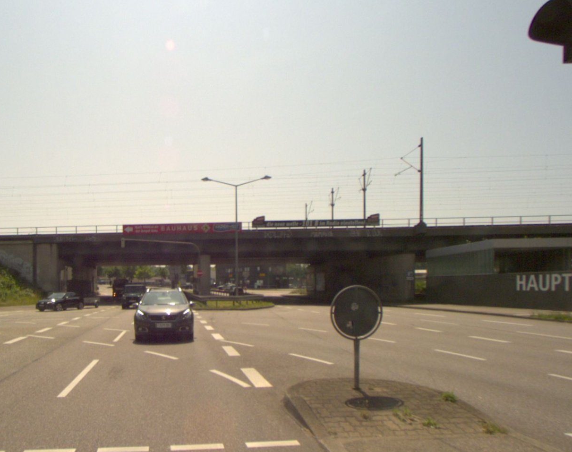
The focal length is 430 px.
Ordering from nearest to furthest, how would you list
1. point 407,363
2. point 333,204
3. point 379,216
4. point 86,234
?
1. point 407,363
2. point 86,234
3. point 379,216
4. point 333,204

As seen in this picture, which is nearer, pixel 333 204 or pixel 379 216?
pixel 379 216

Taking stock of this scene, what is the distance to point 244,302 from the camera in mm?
34369

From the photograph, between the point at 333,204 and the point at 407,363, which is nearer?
the point at 407,363

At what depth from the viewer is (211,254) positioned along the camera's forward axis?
48.6 metres

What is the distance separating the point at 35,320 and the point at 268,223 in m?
27.4

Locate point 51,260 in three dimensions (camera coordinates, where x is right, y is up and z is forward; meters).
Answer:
(-24.17, -3.09, 40.28)

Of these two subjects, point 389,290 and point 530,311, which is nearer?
point 530,311

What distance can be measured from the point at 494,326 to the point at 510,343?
7.07m

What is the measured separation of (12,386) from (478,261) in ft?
121

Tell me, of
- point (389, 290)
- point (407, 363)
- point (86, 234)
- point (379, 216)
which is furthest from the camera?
point (389, 290)

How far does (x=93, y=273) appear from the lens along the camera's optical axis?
63377 mm

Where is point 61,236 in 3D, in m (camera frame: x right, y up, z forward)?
(-23.03, -0.62, 40.51)

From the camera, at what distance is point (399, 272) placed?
47.2 meters

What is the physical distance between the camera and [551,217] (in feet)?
156

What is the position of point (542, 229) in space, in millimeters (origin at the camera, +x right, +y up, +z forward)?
(22028, -852, 47441)

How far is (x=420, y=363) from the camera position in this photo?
987cm

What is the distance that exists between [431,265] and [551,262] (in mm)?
8094

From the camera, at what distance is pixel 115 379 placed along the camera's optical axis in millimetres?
7133

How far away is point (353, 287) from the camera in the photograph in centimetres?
5663

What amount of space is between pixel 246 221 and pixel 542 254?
23.9m

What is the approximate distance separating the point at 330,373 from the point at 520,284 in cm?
2963

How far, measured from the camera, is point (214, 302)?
3361 cm
